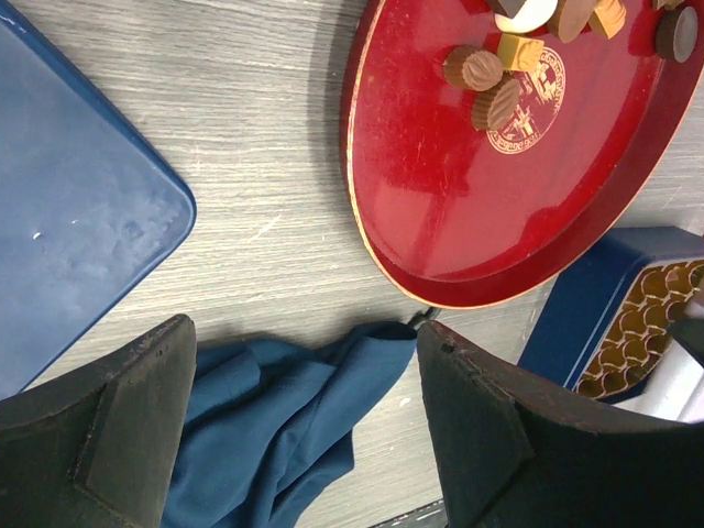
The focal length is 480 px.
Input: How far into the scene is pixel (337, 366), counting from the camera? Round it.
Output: 0.34 meters
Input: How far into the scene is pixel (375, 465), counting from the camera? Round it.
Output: 0.47 meters
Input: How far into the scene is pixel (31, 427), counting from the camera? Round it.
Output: 0.06 meters
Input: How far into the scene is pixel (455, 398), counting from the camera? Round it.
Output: 0.11 meters
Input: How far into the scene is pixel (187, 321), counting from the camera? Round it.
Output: 0.14 meters
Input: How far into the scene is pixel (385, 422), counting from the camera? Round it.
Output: 0.44 meters
